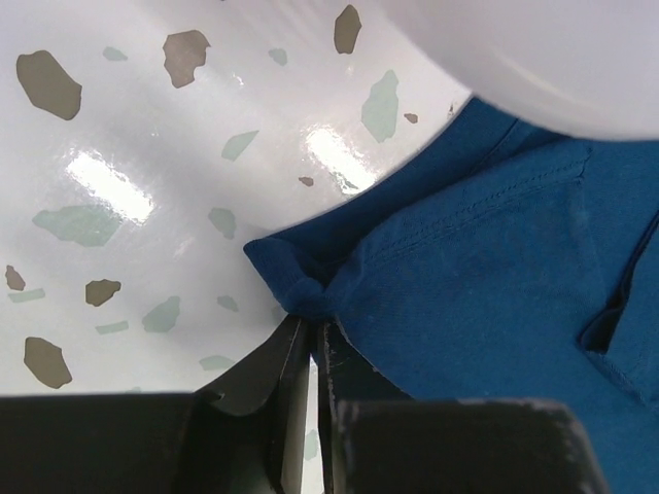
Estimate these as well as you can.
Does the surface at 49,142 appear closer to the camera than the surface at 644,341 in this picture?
Yes
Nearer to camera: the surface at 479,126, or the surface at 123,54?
surface at 123,54
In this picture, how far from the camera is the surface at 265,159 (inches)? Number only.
5.2
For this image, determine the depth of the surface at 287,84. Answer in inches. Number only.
5.0
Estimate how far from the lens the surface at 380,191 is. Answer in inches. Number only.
5.6
